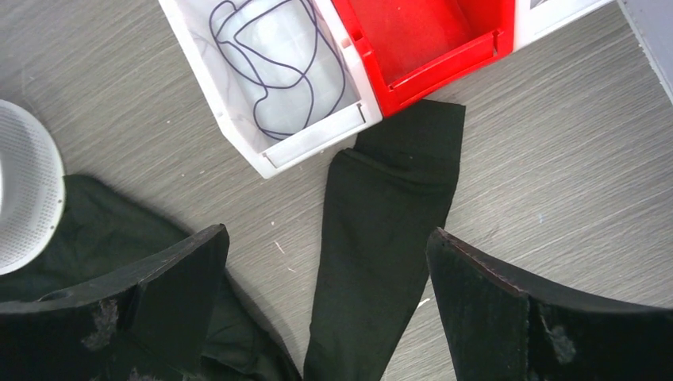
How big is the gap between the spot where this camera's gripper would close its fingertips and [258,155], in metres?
0.167

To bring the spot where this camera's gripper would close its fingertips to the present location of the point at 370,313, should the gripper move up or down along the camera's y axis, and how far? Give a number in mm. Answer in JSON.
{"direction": "down", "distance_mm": 93}

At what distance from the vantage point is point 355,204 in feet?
1.077

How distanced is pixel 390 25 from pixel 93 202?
0.354 m

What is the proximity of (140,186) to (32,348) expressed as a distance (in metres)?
0.348

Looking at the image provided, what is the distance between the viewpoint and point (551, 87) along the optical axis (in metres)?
0.312

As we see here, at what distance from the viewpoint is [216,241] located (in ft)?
0.454

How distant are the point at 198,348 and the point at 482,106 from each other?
307 millimetres

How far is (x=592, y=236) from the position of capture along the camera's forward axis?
31.4 centimetres

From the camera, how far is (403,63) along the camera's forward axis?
0.321 meters

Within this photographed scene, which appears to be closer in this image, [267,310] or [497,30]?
[497,30]

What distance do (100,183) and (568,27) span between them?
0.486 m

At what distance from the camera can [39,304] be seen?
0.217 ft

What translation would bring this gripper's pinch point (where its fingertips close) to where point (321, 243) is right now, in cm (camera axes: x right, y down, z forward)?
(-0.7, 2.9, 18.4)

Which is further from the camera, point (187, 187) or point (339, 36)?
point (187, 187)

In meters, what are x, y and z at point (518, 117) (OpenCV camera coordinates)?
(0.173, -0.072, 0.317)

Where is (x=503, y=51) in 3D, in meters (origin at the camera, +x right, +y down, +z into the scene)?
(0.142, -0.118, 0.282)

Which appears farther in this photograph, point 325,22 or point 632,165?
point 632,165

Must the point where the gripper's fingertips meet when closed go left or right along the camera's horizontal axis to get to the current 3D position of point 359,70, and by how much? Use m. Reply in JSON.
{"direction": "right", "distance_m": 0.024}

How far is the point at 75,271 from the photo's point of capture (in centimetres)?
35.8

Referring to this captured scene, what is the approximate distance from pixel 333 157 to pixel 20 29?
1.229 feet

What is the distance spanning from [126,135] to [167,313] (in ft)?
1.090

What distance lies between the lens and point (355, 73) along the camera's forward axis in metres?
0.263

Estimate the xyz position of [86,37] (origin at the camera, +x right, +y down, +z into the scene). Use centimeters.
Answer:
(-26.3, -16.9, 36.4)

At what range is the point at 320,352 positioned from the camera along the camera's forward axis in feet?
1.092
